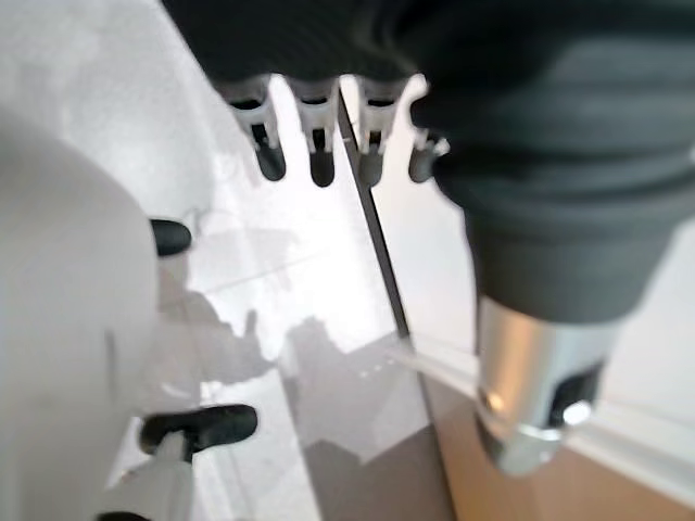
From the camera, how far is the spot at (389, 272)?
Depth: 84.5 cm.
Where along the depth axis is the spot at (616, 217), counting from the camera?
7.1 cm or so.
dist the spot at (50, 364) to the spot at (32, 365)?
Estimated: 1.0 cm.
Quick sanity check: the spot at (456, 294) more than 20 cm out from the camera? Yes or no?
Yes
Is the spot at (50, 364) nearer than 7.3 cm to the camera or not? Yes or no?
No
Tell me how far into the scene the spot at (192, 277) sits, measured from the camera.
About 62.9 cm.
